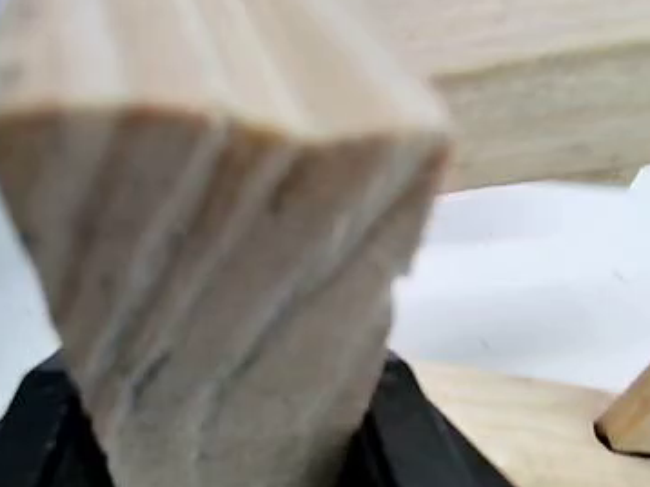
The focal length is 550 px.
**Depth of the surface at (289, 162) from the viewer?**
4.5 centimeters

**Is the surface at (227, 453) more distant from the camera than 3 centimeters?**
yep

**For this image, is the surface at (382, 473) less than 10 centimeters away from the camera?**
yep

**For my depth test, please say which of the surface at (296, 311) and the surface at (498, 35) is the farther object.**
the surface at (498, 35)

